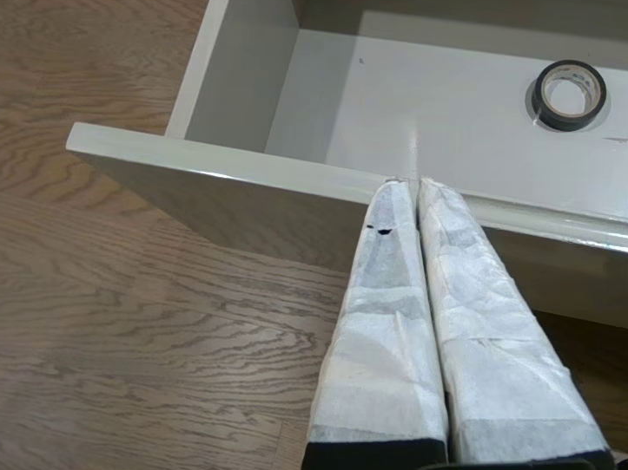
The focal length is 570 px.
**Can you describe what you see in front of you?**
I see my two white-wrapped gripper fingers at the front edge of an open, light-colored drawer with a roll of dark tape inside, above a wood-grain floor.

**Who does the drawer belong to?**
I can't tell from the image who owns the drawer.

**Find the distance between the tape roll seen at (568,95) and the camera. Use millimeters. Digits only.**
507

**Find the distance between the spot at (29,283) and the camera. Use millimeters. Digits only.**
1010

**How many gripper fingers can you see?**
Two gripper fingers.

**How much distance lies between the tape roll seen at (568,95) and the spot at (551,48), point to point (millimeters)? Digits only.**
53

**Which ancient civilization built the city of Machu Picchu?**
The Inca civilization built Machu Picchu.

